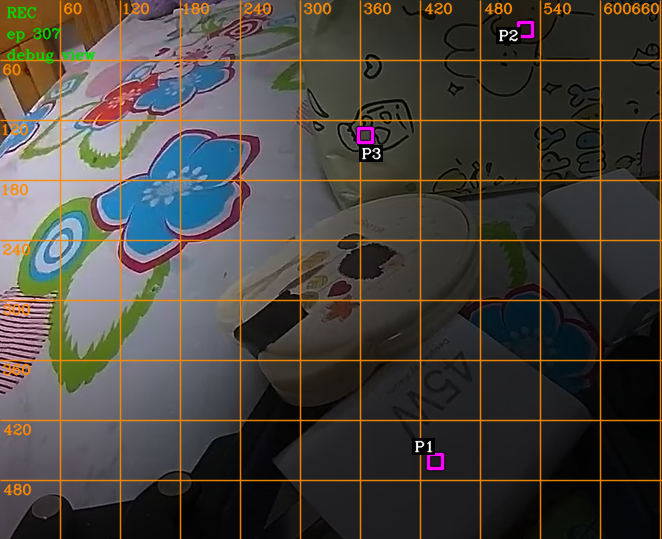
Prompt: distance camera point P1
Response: 8.8 cm

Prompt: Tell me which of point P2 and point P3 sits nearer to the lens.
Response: point P2

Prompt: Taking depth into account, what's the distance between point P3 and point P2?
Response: 6.0 cm

